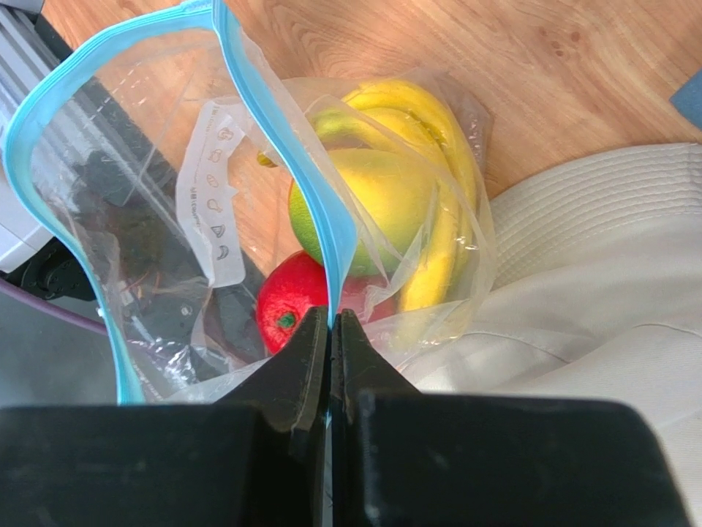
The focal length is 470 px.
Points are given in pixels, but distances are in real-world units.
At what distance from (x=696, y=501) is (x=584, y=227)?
0.443 feet

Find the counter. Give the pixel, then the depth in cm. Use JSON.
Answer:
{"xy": [471, 44], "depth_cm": 30.4}

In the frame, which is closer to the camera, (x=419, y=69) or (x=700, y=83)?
(x=700, y=83)

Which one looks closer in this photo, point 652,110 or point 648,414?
point 648,414

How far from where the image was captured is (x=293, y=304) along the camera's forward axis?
250mm

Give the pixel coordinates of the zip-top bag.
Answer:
(130, 208)

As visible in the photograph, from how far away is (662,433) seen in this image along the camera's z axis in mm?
196

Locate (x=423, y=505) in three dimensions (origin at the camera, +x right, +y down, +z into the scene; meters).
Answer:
(0.005, 0.015, 0.030)

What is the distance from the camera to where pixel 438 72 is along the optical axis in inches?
12.44

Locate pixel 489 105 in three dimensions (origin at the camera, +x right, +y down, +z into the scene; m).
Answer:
(0.089, -0.102, 0.307)

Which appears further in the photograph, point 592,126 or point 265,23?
point 265,23

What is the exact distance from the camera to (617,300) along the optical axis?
22.1 centimetres

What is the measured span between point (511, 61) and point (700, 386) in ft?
0.688

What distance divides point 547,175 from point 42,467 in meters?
0.309

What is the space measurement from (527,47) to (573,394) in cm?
21.1

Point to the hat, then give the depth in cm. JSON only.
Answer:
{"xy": [635, 274], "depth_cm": 21.8}

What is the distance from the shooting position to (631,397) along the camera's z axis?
182 millimetres

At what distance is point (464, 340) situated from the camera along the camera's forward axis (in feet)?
0.742

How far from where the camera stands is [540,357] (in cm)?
21.8

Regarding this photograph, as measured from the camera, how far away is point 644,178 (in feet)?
0.842
